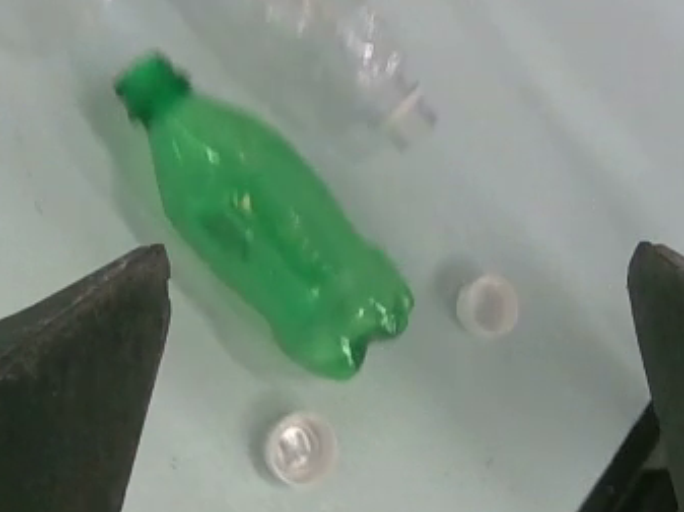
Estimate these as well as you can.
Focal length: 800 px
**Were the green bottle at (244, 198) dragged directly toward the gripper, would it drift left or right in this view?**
right

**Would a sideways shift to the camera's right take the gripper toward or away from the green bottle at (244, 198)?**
away from

